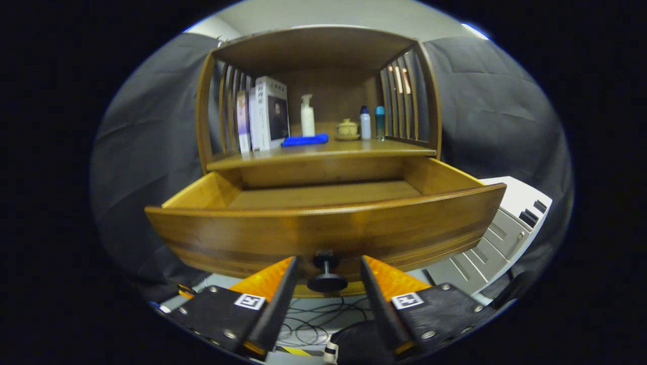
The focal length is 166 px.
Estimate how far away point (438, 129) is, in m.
0.286
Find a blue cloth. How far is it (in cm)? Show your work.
Location: (305, 140)
Endpoints: (281, 142), (328, 137)
Apparent size = √((328 - 281)² + (142 - 137)²) = 47 px
Actual size ≈ 14.4 cm
Depth = focal length × actual size / apparent size = 166 × 14.4 / 47 = 50.9 cm
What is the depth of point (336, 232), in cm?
13.5
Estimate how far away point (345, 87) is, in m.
0.542
